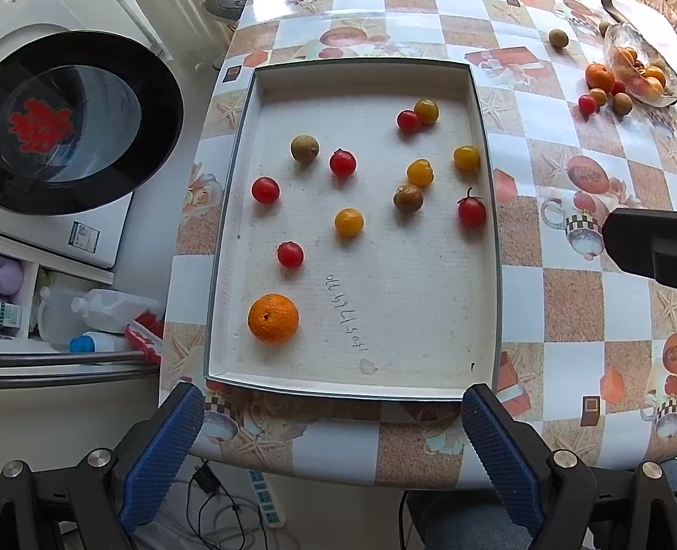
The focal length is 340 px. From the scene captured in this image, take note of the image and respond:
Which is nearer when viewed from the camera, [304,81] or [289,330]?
[289,330]

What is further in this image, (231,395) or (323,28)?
(323,28)

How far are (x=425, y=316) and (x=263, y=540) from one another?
0.867 metres

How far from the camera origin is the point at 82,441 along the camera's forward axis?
17.01 inches

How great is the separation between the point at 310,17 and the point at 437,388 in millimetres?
436

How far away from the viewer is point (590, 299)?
0.789 ft

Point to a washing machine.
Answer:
(21, 94)

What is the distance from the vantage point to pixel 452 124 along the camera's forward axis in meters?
0.286

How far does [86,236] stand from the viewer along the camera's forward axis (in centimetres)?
76.5

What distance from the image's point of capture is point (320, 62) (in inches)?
11.16

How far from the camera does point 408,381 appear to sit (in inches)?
9.65

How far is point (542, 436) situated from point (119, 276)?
1109mm

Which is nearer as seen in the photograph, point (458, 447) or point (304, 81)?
point (458, 447)

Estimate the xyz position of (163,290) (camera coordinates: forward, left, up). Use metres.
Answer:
(0.889, 0.496, -0.039)

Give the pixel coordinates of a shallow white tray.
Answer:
(487, 266)

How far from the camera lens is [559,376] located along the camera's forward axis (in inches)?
9.08

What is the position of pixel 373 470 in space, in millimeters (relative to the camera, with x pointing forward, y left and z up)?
(233, -28, -149)

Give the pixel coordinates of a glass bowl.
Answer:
(661, 95)

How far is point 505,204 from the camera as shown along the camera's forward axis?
26.7cm

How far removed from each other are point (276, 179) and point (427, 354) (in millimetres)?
194
